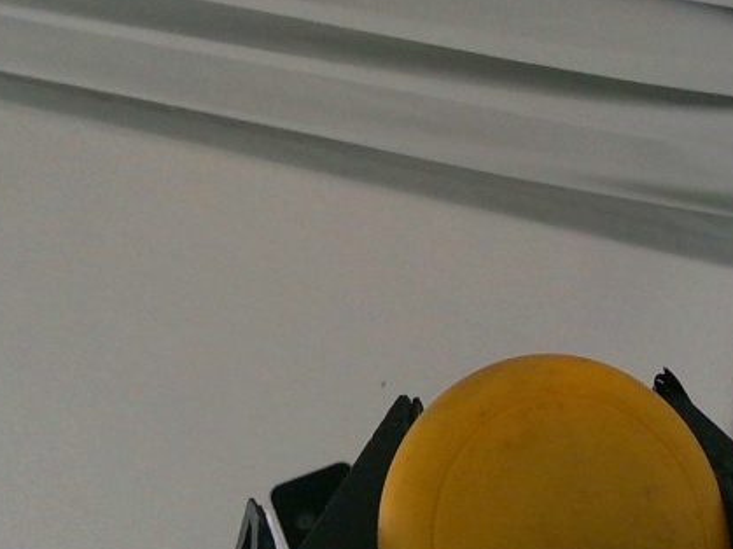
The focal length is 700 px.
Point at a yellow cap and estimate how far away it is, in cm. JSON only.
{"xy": [550, 527], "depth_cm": 6.9}
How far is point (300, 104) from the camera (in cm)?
81.2
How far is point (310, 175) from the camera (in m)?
0.923
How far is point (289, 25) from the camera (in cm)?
65.4
